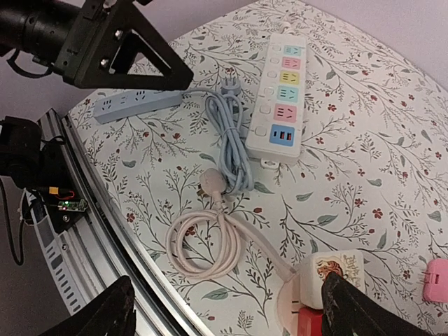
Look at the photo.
1. Starting at the camera, which would the arm touch after the shorter straight move, the white cube socket or the pale pink plug?
The white cube socket.
2. For the pale pink plug to have a smaller x coordinate than the white cube socket, which way must the x-axis increase across the image: right or left?
Right.
3. In the camera image, which way does the gripper travel when it goes straight from the white cube socket over to the pale pink plug: left or right?
Left.
4. If the two were slid sideways, each keeping its distance from the camera, until they overlapped in the picture, which of the white cube socket or the pale pink plug would be on top?
The white cube socket.
